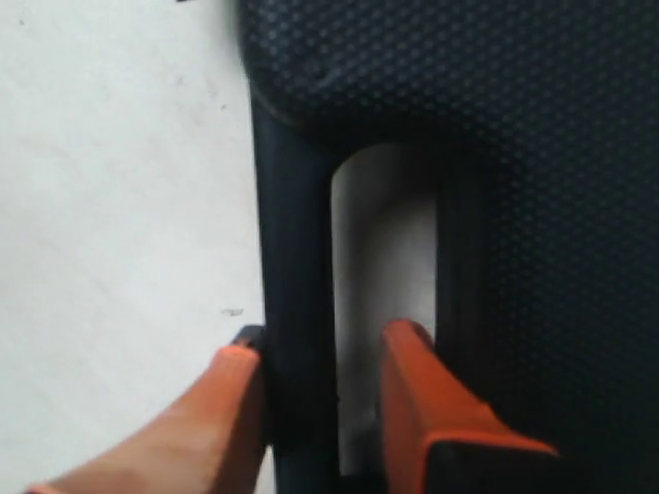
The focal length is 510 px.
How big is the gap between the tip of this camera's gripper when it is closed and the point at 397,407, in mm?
30

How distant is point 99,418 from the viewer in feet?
0.52

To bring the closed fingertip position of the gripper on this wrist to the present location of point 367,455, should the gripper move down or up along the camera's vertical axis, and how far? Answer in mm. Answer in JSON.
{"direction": "down", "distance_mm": 36}

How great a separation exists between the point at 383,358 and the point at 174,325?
72mm

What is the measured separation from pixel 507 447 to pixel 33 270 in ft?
0.45

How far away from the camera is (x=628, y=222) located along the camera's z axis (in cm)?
8.3

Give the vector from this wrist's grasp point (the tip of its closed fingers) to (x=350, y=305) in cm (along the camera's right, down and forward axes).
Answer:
(0.7, -0.9, 2.4)

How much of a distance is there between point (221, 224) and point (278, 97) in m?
0.07

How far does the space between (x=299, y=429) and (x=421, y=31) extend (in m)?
0.08

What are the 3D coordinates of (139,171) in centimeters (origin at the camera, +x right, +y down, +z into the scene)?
(-5.2, -1.5, 14.1)

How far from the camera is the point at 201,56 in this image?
0.13 metres

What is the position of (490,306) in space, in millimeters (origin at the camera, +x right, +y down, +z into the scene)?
(27, 14, 86)

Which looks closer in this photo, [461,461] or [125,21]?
[461,461]

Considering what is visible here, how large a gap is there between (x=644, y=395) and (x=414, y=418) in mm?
45

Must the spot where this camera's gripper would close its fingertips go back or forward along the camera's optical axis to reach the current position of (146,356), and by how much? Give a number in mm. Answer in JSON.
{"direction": "forward", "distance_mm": 33}

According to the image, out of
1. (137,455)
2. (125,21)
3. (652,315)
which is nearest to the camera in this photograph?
(137,455)

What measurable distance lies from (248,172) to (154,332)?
0.06 m

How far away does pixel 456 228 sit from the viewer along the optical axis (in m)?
0.09

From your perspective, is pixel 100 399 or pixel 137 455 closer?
pixel 137 455

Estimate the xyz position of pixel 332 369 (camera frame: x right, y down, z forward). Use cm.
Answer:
(0.1, 2.9, 10.4)

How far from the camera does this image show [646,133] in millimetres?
79

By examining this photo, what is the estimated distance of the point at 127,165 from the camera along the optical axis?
14.1 centimetres

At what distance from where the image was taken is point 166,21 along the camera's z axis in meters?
0.13

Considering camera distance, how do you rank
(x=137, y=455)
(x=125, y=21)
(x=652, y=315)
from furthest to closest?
(x=125, y=21), (x=652, y=315), (x=137, y=455)

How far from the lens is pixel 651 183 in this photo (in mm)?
81

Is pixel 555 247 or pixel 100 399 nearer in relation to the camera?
pixel 555 247

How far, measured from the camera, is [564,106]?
7.8 cm
